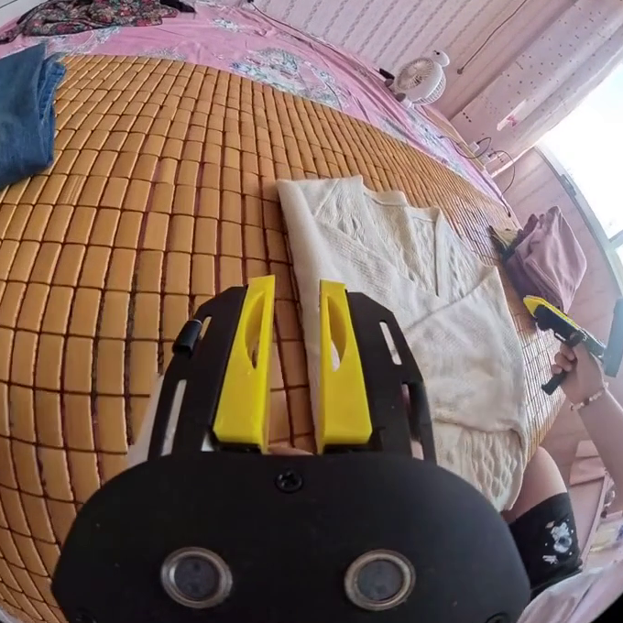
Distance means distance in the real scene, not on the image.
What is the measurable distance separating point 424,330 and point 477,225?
50.5 cm

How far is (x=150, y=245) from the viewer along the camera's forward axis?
18.6cm

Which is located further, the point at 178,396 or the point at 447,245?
the point at 447,245

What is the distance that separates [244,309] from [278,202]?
8.39 inches

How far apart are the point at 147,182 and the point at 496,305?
0.594 m

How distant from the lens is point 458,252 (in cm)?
44.7

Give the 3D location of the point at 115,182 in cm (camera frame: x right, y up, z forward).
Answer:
(-18.7, 11.7, 18.1)

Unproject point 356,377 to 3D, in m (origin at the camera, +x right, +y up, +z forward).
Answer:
(0.014, -0.021, 0.079)

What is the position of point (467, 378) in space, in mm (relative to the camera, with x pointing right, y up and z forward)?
(211, -95, 311)

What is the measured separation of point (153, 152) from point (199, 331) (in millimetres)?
251

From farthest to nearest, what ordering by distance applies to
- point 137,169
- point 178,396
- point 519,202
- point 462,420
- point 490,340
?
point 519,202 > point 490,340 > point 462,420 > point 137,169 > point 178,396

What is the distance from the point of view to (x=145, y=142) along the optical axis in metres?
0.209

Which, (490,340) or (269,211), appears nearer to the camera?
(269,211)

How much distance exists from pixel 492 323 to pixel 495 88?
6.582 feet

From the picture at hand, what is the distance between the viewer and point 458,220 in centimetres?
53.1

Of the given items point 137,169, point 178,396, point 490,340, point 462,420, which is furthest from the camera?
point 490,340

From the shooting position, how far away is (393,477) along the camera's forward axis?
51 mm

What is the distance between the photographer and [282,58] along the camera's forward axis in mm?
499

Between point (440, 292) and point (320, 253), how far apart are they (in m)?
0.217

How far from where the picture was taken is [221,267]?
0.695 feet

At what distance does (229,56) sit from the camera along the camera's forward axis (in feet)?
1.244

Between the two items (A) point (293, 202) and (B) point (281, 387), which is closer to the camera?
(B) point (281, 387)

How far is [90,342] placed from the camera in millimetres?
141
